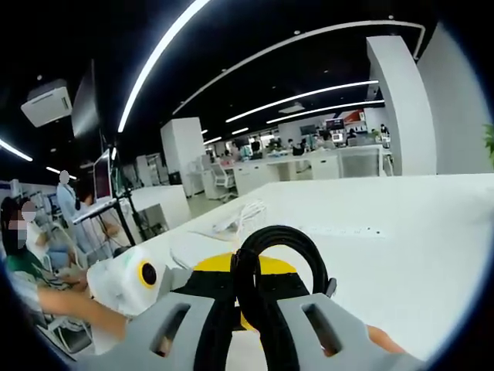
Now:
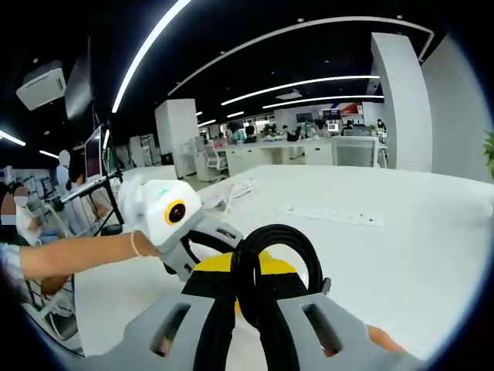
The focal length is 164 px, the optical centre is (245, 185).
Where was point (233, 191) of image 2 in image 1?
[243, 212]
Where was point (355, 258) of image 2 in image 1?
[363, 271]
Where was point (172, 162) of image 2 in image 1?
[180, 181]
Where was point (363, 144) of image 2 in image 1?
[367, 152]
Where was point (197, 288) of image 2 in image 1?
on the gripper
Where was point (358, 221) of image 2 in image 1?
[366, 235]
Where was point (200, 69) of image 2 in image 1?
[203, 88]
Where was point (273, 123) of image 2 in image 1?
[278, 137]
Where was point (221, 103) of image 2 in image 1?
[226, 121]
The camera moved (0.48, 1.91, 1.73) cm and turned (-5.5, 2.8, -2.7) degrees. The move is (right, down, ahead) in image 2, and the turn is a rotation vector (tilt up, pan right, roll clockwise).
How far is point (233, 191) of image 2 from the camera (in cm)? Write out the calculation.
Match in image 1: (243, 212)
Lens distortion: small
Without the rotation = (243, 212) rotated by (5.5, -2.8, 2.7) degrees = (234, 196)
Parallax in y = 196 - 191 = 5 px, too small to triangulate
Depth ≈ 58.0 cm
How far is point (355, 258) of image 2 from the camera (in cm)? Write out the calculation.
Match in image 1: (363, 271)
Lens distortion: too large to triangulate
Depth ≈ 22.7 cm
